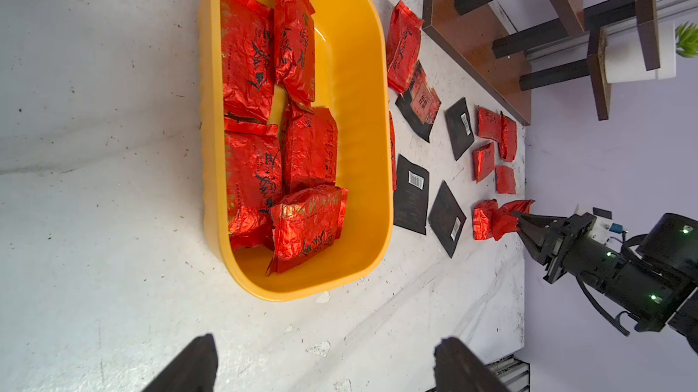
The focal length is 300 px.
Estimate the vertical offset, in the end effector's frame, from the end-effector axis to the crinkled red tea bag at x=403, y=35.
up 3.0 inches

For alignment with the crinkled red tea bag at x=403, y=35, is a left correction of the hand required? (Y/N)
N

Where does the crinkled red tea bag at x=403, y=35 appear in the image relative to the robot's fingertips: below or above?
above

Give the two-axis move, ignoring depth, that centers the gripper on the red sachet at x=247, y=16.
left 2.5 inches; up 3.7 inches

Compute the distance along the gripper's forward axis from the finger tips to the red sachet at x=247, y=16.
7.9 inches

